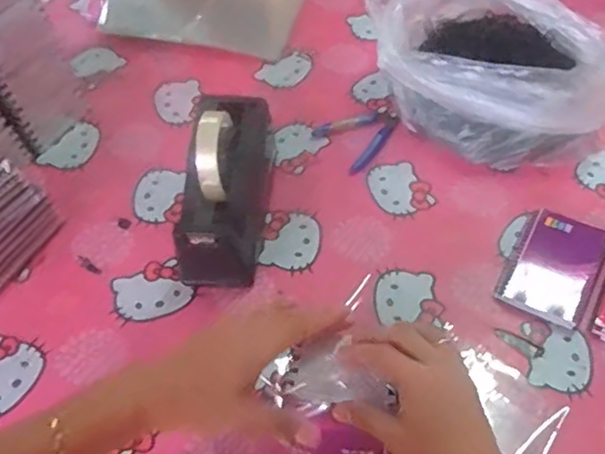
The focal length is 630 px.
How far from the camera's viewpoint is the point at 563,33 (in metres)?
0.787

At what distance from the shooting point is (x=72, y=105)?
88.2cm

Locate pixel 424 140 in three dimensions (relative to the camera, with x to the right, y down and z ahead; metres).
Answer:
(0.160, -0.109, 0.798)

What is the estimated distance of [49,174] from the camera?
0.828 metres

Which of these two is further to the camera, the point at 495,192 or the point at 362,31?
the point at 362,31

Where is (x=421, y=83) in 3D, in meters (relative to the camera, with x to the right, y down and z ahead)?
(0.144, -0.168, 0.740)

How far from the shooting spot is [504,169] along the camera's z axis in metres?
0.754

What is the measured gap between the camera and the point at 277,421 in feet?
1.468

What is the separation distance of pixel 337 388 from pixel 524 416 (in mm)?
215

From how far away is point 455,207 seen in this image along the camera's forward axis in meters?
0.741

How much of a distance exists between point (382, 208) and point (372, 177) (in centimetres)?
4.8

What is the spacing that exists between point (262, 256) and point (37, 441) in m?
0.329

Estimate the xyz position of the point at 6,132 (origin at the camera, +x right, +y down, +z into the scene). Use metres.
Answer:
(-0.338, -0.107, 0.816)

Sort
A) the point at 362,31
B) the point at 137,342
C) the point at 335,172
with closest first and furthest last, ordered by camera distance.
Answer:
1. the point at 137,342
2. the point at 335,172
3. the point at 362,31

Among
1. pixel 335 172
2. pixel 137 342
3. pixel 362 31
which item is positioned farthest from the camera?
pixel 362 31

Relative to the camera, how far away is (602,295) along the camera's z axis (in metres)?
0.637

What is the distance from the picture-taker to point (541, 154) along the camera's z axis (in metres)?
0.748

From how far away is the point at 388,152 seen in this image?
0.799 metres

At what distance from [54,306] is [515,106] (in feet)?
1.828

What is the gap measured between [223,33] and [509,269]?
63.2cm

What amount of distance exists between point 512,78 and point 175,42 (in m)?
0.492

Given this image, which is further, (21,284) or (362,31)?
(362,31)

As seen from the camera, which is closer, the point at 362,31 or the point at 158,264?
the point at 158,264
